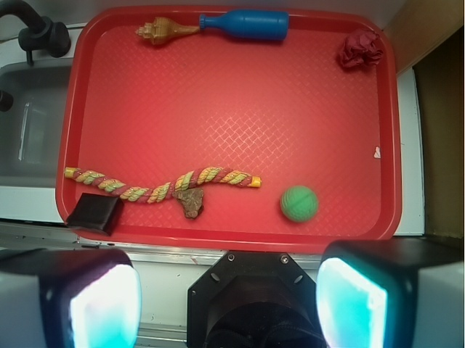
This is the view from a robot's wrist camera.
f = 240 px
Which is closer: the green ball at (299, 204), the red tray at (219, 109)? green ball
the green ball at (299, 204), width
Measure in metres. 0.040
How far back from the lens is the rock at (190, 204) in metres? 0.266
